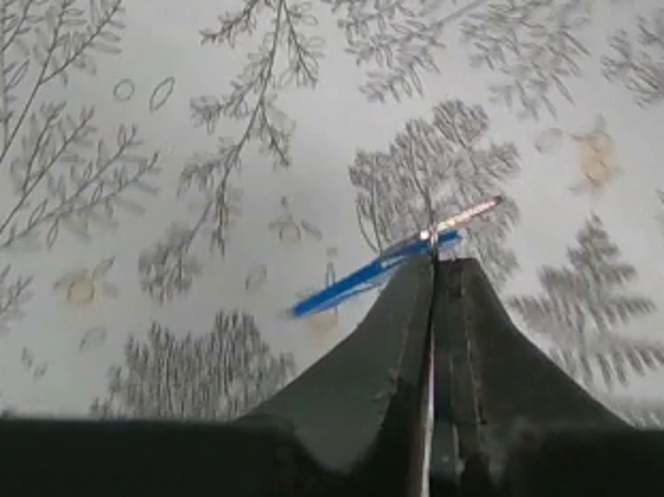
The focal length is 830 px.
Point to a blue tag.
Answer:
(361, 282)

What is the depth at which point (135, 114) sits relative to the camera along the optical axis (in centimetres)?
26.2

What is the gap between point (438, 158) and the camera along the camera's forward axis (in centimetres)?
25.5

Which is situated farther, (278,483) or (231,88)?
(231,88)

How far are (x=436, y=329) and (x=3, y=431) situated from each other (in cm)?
7.7

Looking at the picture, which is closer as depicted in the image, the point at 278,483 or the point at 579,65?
the point at 278,483

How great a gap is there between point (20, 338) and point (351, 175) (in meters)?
0.11

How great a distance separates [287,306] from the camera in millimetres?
259

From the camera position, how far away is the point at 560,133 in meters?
0.25

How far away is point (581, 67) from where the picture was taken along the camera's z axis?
0.25 m

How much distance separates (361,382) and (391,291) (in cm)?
3.6

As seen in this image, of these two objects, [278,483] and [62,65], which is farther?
[62,65]

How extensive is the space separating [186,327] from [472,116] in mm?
108

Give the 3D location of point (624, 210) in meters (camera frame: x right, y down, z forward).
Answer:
(0.092, -0.012, 0.251)

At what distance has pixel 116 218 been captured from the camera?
0.861 ft

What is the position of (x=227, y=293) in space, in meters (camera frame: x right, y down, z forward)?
(-0.031, 0.013, 0.260)

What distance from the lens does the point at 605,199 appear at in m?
0.25

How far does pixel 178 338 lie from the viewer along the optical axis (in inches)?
10.30
